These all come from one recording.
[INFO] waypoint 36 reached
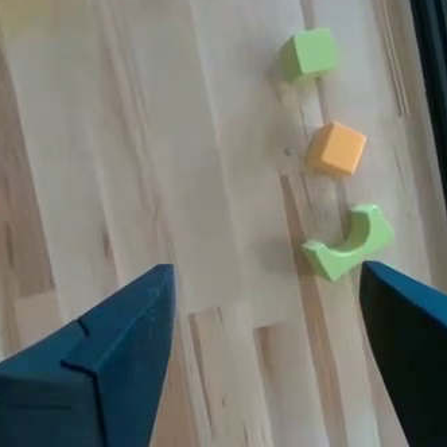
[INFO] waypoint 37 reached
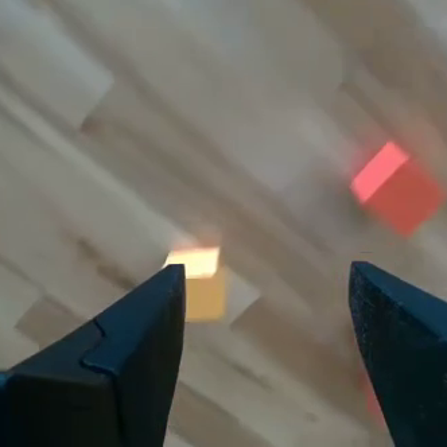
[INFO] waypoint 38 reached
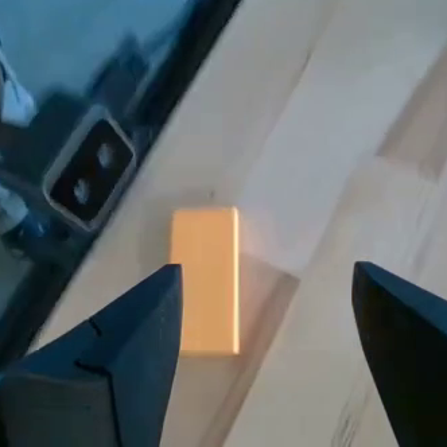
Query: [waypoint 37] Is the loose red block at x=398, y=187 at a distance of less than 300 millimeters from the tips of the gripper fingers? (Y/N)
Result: Y
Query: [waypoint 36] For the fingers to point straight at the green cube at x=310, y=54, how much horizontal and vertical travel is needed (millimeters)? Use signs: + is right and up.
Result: [+47, +47]
